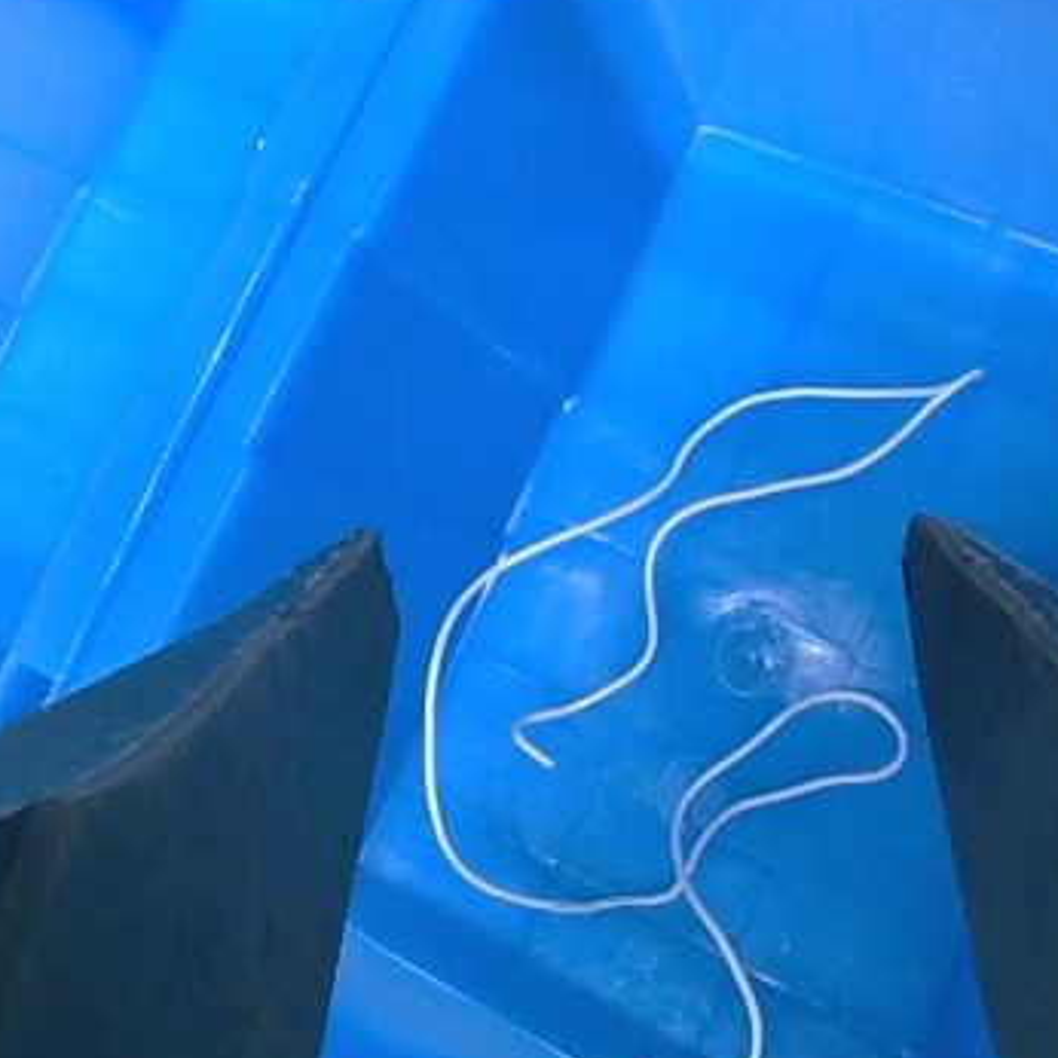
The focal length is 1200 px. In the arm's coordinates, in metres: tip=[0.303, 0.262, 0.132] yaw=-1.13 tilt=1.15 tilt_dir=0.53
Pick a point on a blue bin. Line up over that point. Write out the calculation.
Blue bin: at (313, 105)
Going straight down, the gripper lands at: (768, 623)
Error right in the picture ~ -0.056 m
Error up in the picture ~ 0.072 m
Picture right, in the arm's axes = (cos(yaw), sin(yaw)) = (cos(-1.13), sin(-1.13)) = (0.427, -0.904)
Picture up, in the arm's axes = (-sin(yaw), cos(yaw)) = (0.904, 0.427)
Move = error right * picture right + error up * picture up = -0.056 * (0.427, -0.904) + 0.072 * (0.904, 0.427) = (0.041, 0.081) m
New position = tip + move = (0.303, 0.262) + (0.041, 0.081) = (0.344, 0.343) m
Distance to move = sqrt(0.041**2 + 0.081**2) = 0.091 m
Lined up to begin with (within 0.02 m)? 0.091 >= 0.02, so no
